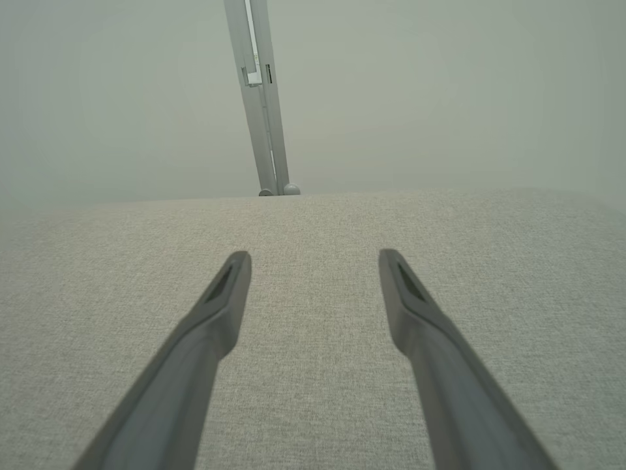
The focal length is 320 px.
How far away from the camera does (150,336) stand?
244 millimetres

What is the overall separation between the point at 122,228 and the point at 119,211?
5.4 cm

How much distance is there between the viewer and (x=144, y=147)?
2.138ft

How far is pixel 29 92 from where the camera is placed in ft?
1.96

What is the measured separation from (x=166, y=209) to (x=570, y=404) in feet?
1.44

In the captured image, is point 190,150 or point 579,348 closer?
point 579,348

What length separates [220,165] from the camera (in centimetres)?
66.7

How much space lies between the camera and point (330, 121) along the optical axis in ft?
2.02

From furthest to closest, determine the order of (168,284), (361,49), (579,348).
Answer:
(361,49) > (168,284) > (579,348)

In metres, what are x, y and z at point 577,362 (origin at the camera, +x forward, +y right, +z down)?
(0.209, 0.173, 0.084)

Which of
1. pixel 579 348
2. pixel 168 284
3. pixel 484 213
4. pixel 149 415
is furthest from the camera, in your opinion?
pixel 484 213

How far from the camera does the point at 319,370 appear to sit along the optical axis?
0.704 feet

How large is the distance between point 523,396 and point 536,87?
565 millimetres

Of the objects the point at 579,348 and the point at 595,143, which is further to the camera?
the point at 595,143

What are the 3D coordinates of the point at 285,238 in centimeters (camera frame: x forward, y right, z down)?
(33.3, -2.9, 0.4)

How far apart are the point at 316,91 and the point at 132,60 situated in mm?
339

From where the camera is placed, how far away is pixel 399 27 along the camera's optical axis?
1.717 feet

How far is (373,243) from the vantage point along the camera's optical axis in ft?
1.05

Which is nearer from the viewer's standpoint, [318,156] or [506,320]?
[506,320]

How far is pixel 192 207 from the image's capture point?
0.42m

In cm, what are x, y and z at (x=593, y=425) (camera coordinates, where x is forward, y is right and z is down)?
(17.9, 15.9, 10.8)

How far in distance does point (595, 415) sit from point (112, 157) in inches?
32.15

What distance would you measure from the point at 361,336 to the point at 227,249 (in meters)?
0.17
